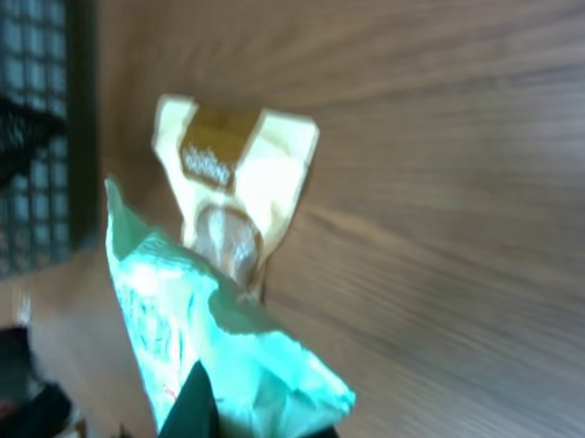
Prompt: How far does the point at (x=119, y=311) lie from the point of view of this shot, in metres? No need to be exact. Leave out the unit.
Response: 0.55

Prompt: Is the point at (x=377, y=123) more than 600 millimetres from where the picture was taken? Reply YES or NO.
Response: NO

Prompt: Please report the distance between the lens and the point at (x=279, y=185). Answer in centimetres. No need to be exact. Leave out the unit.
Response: 31

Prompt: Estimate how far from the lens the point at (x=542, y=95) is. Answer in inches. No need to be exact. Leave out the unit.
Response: 8

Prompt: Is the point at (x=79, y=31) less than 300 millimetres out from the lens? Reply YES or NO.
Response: NO

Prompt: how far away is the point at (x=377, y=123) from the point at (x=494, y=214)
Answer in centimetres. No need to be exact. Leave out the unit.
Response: 9

